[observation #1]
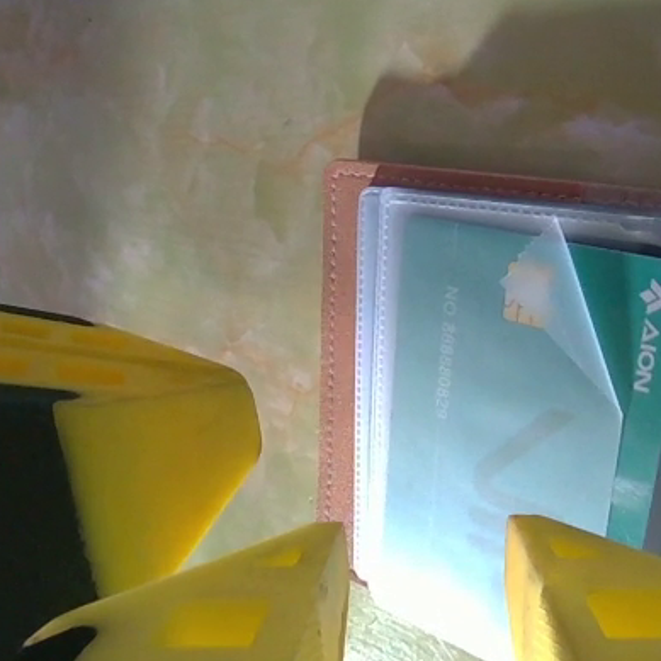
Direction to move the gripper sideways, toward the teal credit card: right.
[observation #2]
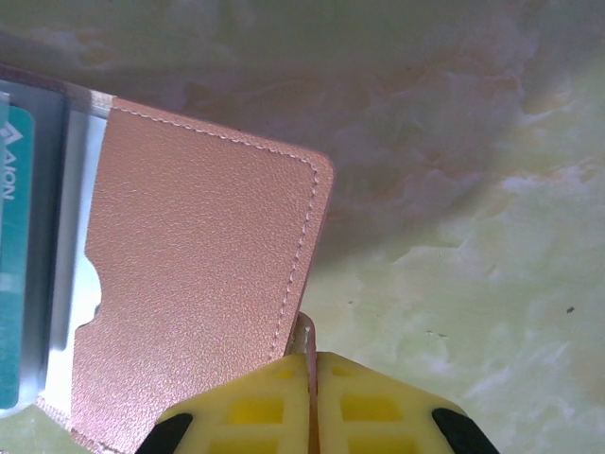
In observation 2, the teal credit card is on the left.
